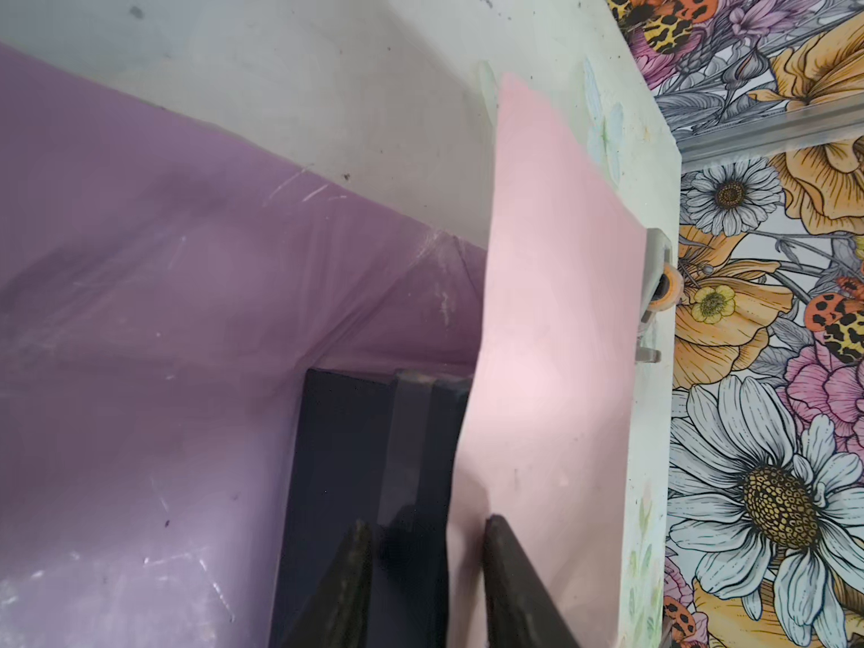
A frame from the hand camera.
Sideways, where's the paper near column 541, row 447 compared to the fingertips?
Roughly 1.3 inches to the right for the paper near column 541, row 447.
Compute the depth of the paper near column 541, row 447 in camera coordinates.
The paper near column 541, row 447 sits about 4.3 inches away.
Please tell me if, in the camera image, the end effector must shift up or down to be aimed at the paper near column 541, row 447.
Up, as the camera sees it.
